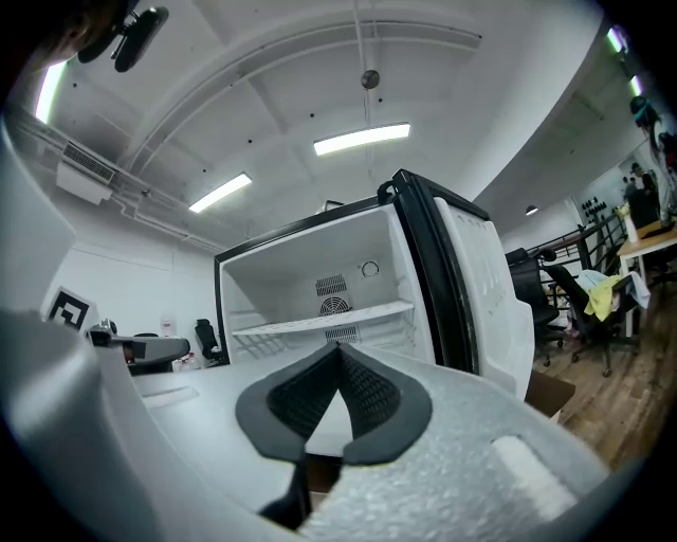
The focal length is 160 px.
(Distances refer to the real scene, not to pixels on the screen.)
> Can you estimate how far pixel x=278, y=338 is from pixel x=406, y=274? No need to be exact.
~38 centimetres
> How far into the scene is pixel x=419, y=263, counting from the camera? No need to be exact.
~20 centimetres
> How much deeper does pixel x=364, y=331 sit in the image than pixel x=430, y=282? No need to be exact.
~22 centimetres
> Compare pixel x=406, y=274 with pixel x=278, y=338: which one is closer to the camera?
Pixel x=406, y=274
